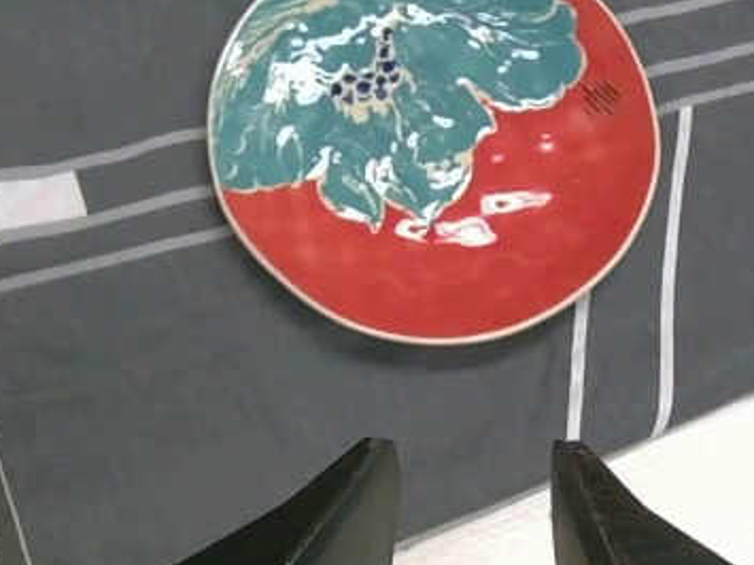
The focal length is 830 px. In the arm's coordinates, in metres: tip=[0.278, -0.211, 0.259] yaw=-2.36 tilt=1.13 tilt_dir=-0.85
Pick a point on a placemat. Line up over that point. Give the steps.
Placemat: pixel (30, 3)
Where the gripper would land: (421, 520)
Error right in the picture ≈ -0.194 m
Error up in the picture ≈ 0.245 m
Picture right, in the arm's axes = (cos(yaw), sin(yaw)) = (cos(-2.36), sin(-2.36)) = (-0.710, -0.704)
Picture up, in the arm's axes = (-sin(yaw), cos(yaw)) = (0.704, -0.710)
Move = error right × picture right + error up × picture up = -0.194 × (-0.710, -0.704) + 0.245 × (0.704, -0.710) = (0.310, -0.037) m
New position = tip + move = (0.278, -0.211) + (0.310, -0.037) = (0.588, -0.248) m
Distance to move = √(0.310² + (-0.037)²) = 0.312 m
Already lined up (within 0.02 m)? 0.312 ≥ 0.02, so no
